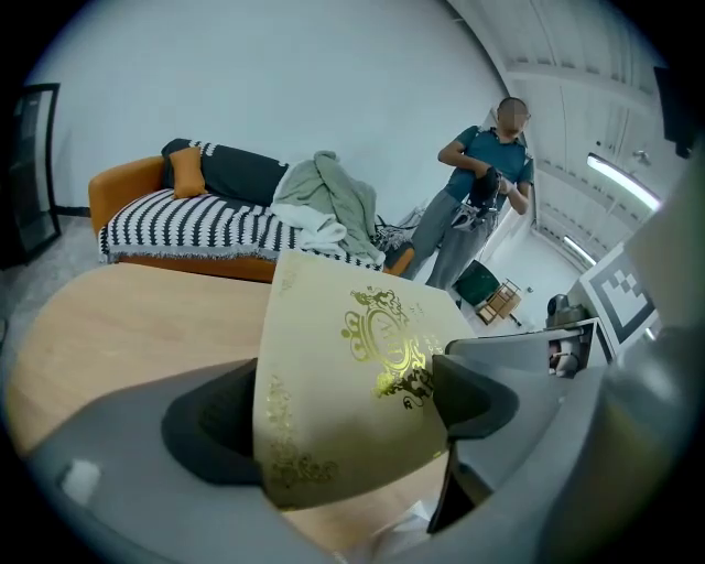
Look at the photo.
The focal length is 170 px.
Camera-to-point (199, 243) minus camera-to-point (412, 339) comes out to 40.3 cm.
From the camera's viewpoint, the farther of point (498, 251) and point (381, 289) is point (498, 251).
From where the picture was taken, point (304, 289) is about 9.0 cm away.
